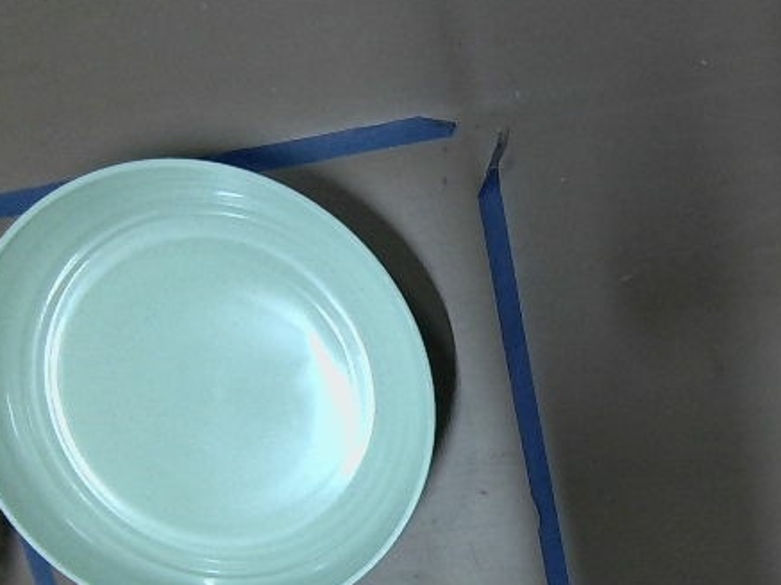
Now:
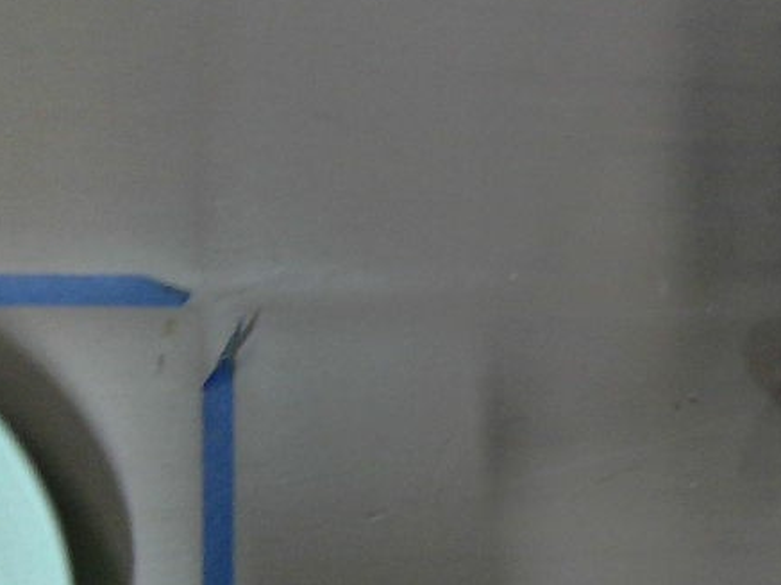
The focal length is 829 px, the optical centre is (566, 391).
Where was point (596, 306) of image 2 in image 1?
[778, 75]
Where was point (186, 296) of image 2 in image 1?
[453, 126]
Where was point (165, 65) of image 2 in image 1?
out of view
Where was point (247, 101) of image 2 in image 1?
out of view
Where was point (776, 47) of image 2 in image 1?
out of view
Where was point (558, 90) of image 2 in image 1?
out of view
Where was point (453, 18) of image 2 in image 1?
out of view
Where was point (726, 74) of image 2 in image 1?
out of view
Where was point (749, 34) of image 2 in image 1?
out of view
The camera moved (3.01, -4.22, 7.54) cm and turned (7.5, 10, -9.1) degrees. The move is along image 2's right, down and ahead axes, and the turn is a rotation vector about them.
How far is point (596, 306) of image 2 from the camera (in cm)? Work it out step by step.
In image 1: (778, 75)
Lens distortion: small
Corrected for the turn = (778, 75) rotated by (-7.5, -10, 9.1) degrees = (660, 225)
Parallax in y = 225 − 306 = -81 px
Pixels from centre = 225 − 391 = -166 px
Depth = (focal length × move down − pixels from centre × move ahead) / parallax = (829 × (-4.22) − (-166) × 7.54) / (-81) = (-3498.38 − (-1251.64)) / (-81) = -2246.74 / (-81) = 27.7 cm
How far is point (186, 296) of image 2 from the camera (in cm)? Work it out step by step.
In image 1: (453, 126)
Lens distortion: small
Corrected for the turn = (453, 126) rotated by (-7.5, -10, 9.1) degrees = (343, 208)
Parallax in x = 343 − 186 = 157 px
Pixels from centre = 343 − 566 = -223 px
Depth = (focal length × move right − pixels from centre × move ahead) / parallax = (829 × 3.01 − (-223) × 7.54) / 157 = (2495.29 − (-1681.42)) / 157 = 4176.71 / 157 = 26.6 cm
